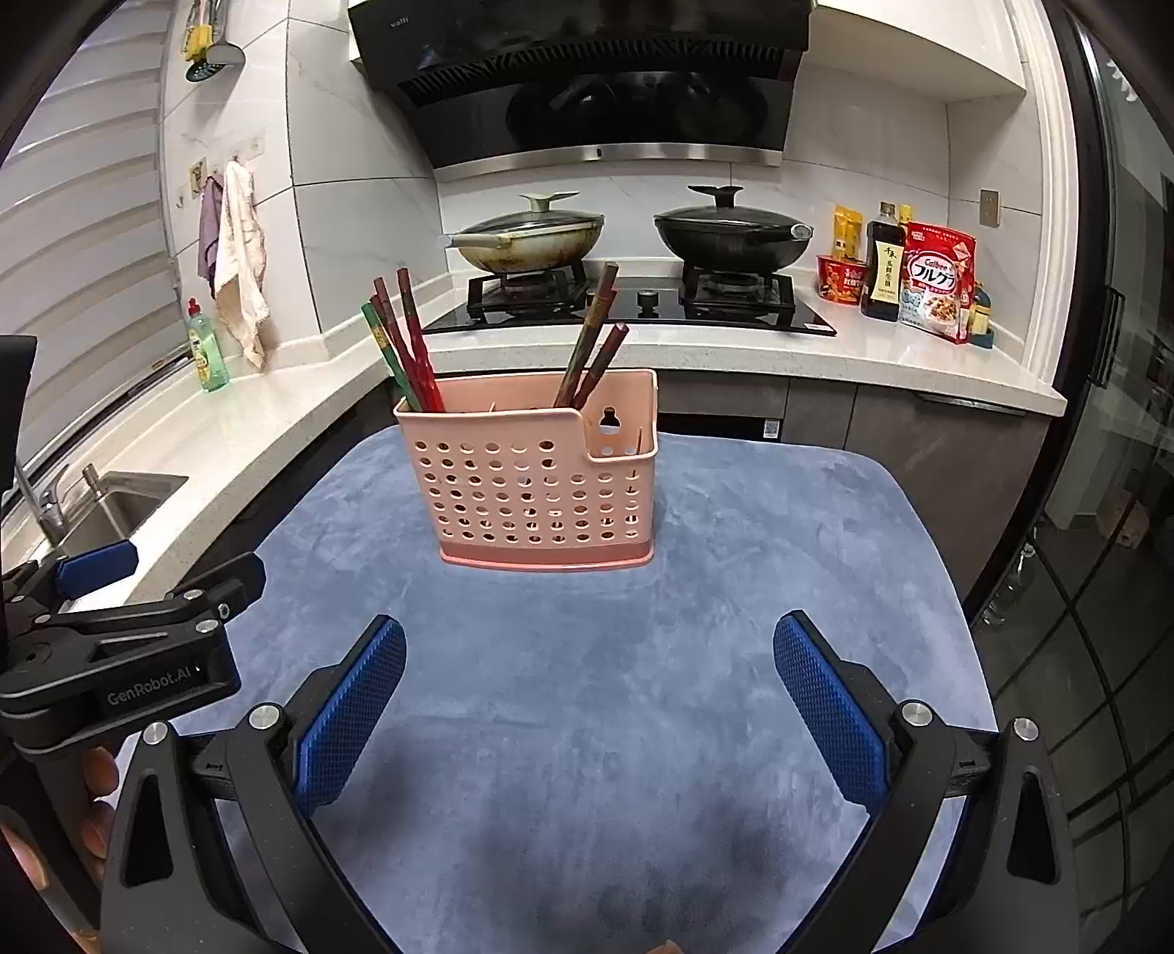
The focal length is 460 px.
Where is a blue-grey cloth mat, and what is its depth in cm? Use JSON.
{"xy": [588, 698], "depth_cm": 27.3}
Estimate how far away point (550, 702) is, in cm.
27.1
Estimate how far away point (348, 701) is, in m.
0.081
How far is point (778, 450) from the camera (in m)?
0.496
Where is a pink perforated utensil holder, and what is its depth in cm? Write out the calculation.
Pixel: (540, 489)
Edge pixels: (416, 477), (655, 467)
Apparent size = √((655 − 416)² + (477 − 467)²) = 239 px
Real size ≈ 17.8 cm
Depth = focal length × real size ÷ apparent size = 460 × 17.8 ÷ 239 = 34.3 cm
